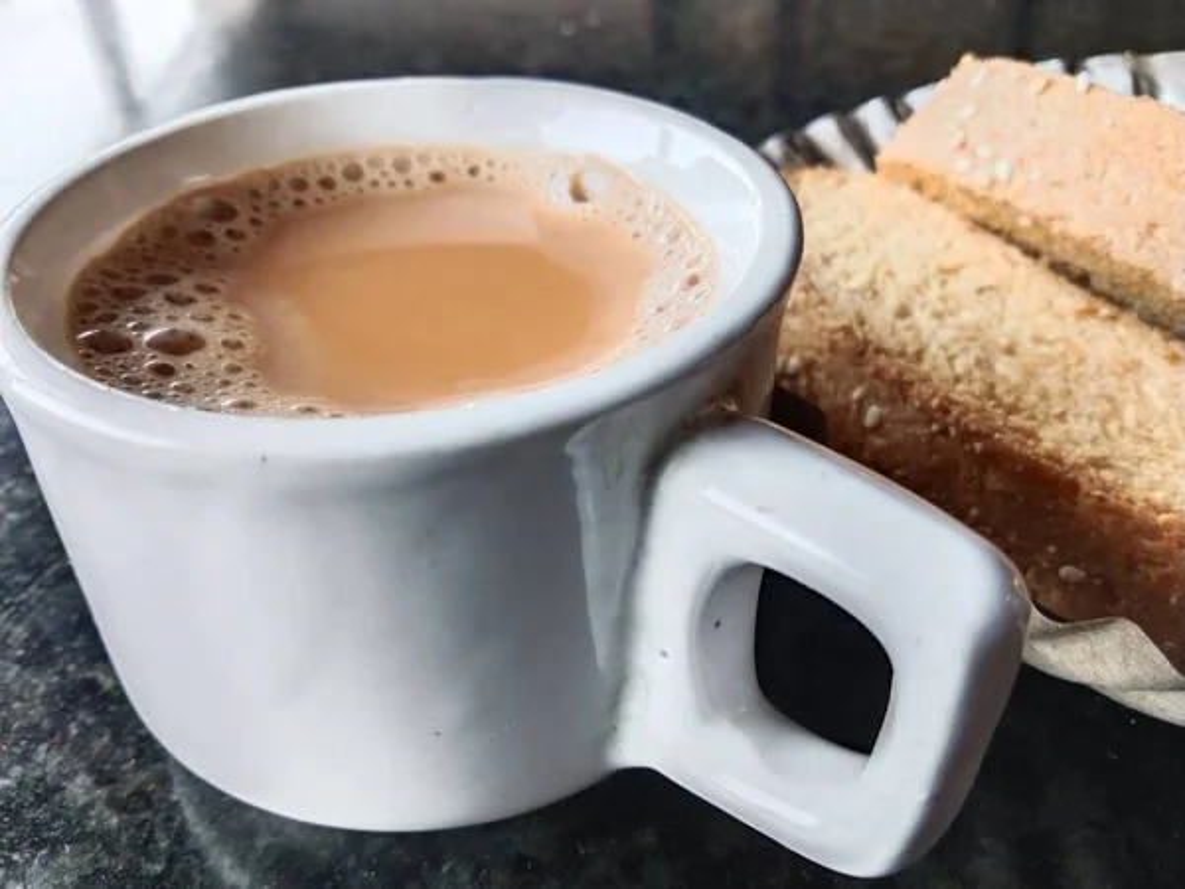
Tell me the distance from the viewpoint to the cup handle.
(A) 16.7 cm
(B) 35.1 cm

(A)

